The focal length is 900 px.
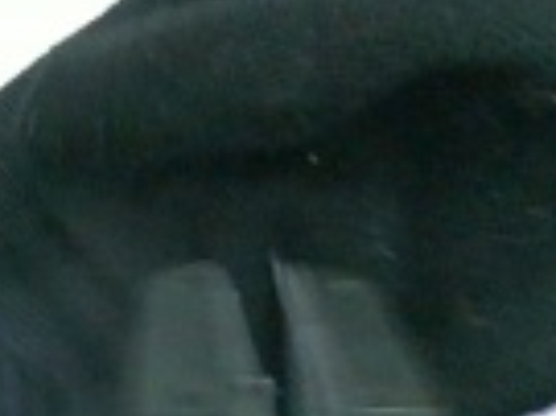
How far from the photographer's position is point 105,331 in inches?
4.17

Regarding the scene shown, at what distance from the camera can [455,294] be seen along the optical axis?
0.10 m

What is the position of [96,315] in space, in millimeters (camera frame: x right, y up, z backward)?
(-22, -13, -107)

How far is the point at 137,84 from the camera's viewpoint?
0.10m

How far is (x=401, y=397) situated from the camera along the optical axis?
0.08 meters

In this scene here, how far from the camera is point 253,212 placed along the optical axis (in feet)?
0.35

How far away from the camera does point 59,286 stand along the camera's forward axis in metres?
0.11

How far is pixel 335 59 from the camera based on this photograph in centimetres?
9.9

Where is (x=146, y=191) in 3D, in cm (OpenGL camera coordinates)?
(-1.6, 0.2, -10.6)

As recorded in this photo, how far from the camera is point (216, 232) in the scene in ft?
0.35

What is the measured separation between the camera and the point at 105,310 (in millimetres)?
107
